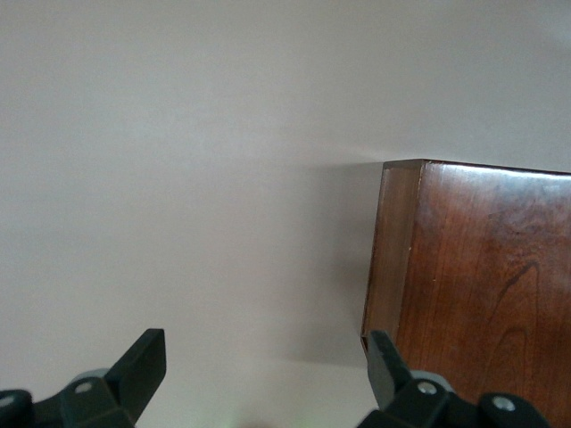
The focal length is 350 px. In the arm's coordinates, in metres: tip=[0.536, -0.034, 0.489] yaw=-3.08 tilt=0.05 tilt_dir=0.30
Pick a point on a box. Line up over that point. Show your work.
Box: pixel (472, 267)
Going straight down, the gripper lands at: (295, 224)
Gap right in the picture ~ 0.231 m
Gap up in the picture ~ -0.032 m
Picture right, in the arm's axes = (cos(yaw), sin(yaw)) = (cos(-3.08), sin(-3.08)) = (-0.998, -0.062)
Picture up, in the arm's axes = (-sin(yaw), cos(yaw)) = (0.062, -0.998)
Move = gap right * picture right + gap up * picture up = 0.231 * (-0.998, -0.062) + (-0.032) * (0.062, -0.998) = (-0.233, 0.018) m
Goal = tip + move = (0.536, -0.034) + (-0.233, 0.018) = (0.303, -0.016) m
Length of the move = sqrt((-0.233)**2 + 0.018**2) = 0.234 m
Lined up before moving (within 0.02 m)? 0.234 >= 0.02, so no
